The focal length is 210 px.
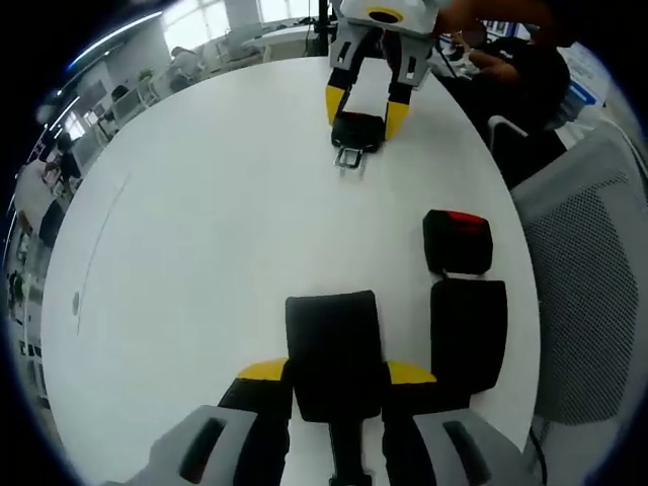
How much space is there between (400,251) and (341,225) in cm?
4.8

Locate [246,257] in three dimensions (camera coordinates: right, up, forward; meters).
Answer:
(-0.063, -0.001, 0.152)

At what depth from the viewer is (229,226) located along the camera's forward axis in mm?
163

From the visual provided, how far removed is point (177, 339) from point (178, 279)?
0.049 metres

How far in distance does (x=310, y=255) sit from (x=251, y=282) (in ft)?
0.153

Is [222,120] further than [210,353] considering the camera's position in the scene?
Yes

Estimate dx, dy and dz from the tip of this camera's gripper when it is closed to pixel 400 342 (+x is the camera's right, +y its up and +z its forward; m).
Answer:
(0.042, 0.002, 0.012)

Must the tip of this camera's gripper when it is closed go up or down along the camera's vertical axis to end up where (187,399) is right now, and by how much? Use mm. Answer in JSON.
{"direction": "down", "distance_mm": 48}

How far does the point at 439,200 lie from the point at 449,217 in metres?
0.045

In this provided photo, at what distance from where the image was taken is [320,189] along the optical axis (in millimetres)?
175

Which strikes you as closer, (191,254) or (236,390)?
(236,390)

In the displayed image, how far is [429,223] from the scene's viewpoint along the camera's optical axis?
141 mm

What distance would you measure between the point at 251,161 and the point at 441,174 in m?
0.193

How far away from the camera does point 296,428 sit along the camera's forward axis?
10.7 centimetres

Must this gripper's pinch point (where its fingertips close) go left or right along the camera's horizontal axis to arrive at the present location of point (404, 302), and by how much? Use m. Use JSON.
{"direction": "right", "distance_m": 0.046}

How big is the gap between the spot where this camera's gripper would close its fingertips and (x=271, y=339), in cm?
4.5

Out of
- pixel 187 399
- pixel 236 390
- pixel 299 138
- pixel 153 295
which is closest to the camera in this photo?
pixel 236 390

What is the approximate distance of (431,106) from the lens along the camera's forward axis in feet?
0.819

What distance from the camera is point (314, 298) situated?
108 millimetres

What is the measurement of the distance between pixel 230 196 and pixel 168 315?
117mm

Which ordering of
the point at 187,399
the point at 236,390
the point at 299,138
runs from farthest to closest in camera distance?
the point at 299,138
the point at 187,399
the point at 236,390

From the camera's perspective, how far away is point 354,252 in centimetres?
15.3

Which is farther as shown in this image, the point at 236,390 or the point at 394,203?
the point at 394,203

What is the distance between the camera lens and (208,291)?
0.142 metres

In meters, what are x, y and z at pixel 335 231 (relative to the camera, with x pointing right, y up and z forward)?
(0.003, 0.019, 0.159)

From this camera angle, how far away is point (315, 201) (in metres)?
0.170

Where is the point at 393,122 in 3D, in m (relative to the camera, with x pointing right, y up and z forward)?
(0.065, 0.140, 0.185)
